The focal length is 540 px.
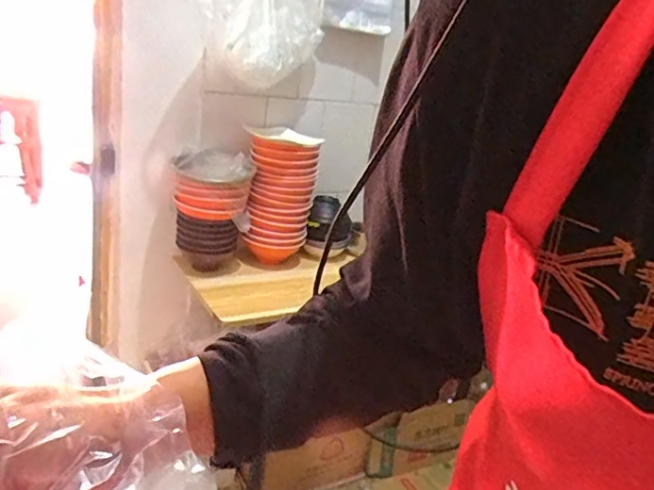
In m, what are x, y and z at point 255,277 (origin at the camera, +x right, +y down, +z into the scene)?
(-0.217, 0.098, 1.611)

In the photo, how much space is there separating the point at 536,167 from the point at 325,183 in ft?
5.31

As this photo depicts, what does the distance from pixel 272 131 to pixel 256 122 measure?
57 mm

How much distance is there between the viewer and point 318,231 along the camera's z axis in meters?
1.79

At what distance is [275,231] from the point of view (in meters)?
1.64

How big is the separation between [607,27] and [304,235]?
1.52 m

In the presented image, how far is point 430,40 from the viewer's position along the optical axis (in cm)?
28.7

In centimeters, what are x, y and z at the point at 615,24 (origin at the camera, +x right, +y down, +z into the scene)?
(11.0, -8.4, 21.2)

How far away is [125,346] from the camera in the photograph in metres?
1.82

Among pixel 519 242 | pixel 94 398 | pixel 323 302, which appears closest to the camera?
pixel 519 242

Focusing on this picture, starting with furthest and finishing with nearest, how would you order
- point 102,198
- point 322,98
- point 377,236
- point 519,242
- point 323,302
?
point 322,98
point 102,198
point 323,302
point 377,236
point 519,242

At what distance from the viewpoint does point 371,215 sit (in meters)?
0.38

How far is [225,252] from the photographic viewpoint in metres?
1.55

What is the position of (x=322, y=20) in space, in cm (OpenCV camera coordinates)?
(-1.6, -67.6, 162.3)

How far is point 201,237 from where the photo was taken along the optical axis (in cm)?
147.1

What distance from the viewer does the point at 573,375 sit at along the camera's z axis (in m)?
0.19

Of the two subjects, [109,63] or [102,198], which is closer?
[109,63]

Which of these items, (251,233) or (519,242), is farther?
(251,233)

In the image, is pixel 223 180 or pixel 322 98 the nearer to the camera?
pixel 223 180

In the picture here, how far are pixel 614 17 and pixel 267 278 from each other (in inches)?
57.77

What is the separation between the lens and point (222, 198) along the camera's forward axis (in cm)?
144.7

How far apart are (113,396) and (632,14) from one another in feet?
1.00

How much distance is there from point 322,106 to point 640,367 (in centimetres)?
166.3
